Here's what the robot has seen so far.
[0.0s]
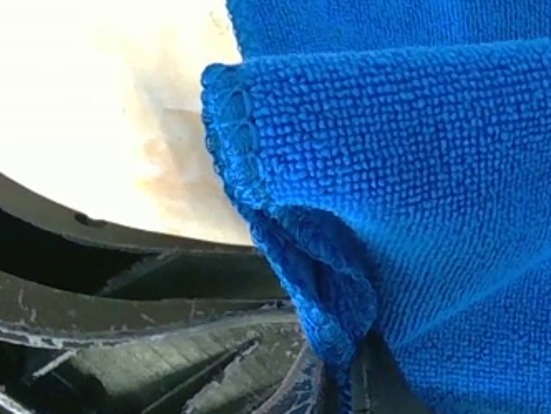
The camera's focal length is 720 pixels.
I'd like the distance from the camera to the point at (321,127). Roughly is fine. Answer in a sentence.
Measured from the camera, the point at (321,127) is 11 cm away.

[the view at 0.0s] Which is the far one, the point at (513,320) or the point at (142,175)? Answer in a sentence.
For the point at (513,320) versus the point at (142,175), the deeper object is the point at (142,175).

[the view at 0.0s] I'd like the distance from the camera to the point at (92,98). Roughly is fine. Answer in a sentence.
From where the picture was taken, the point at (92,98) is about 26 cm away.

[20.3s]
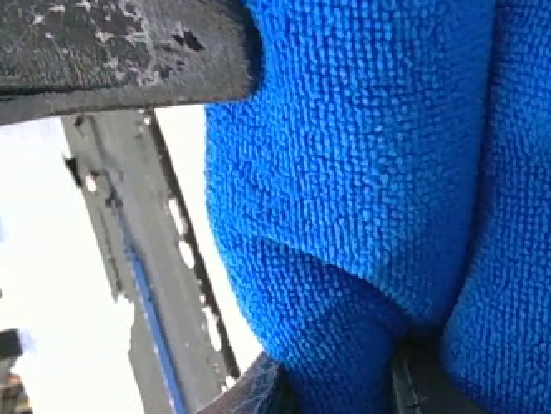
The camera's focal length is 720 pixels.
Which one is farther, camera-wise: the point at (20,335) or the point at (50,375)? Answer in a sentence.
Measured from the camera, the farther of the point at (20,335) and the point at (50,375) is the point at (20,335).

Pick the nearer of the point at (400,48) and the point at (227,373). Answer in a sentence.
Of the point at (400,48) and the point at (227,373), the camera is closer to the point at (400,48).

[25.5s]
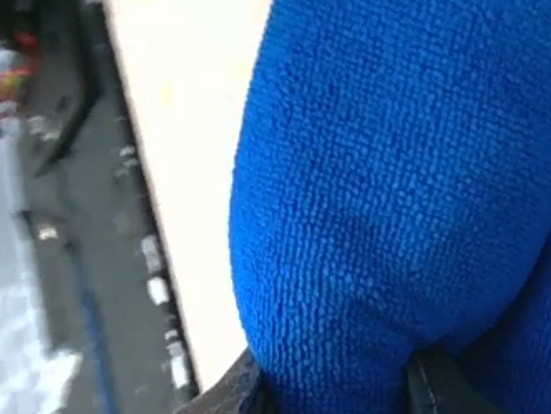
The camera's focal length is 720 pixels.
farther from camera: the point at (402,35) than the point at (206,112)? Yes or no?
No

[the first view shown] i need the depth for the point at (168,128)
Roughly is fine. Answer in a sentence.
Along the camera's viewing axis, the point at (168,128) is 25 cm out.

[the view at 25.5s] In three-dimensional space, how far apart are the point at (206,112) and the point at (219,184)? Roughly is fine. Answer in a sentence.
From the point at (206,112) to the point at (219,184) it is 3 cm.

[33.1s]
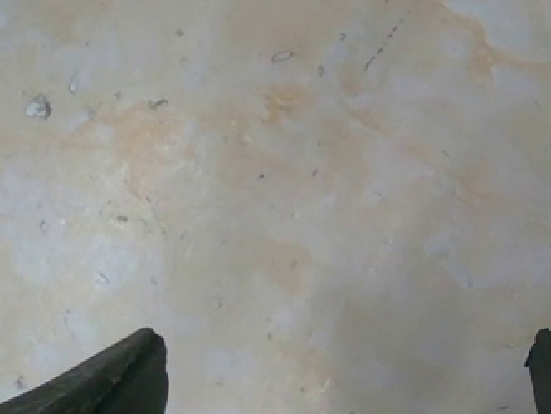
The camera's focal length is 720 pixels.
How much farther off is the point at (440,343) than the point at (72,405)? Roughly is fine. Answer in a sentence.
How much farther the point at (440,343) is than the point at (72,405) from the camera: 9 cm.

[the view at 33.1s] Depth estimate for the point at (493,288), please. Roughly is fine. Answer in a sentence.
The range from the camera to the point at (493,288) is 19 cm.

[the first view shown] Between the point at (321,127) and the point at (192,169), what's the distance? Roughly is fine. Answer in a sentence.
The direct distance between the point at (321,127) and the point at (192,169) works out to 14 cm.

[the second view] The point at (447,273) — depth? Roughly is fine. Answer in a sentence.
Along the camera's viewing axis, the point at (447,273) is 11 cm out.

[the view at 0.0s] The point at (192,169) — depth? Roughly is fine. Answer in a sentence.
The z-distance from the camera to the point at (192,169) is 25 cm.

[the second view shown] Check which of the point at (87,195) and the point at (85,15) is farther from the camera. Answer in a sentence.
Out of the point at (87,195) and the point at (85,15), the one further from the camera is the point at (87,195).

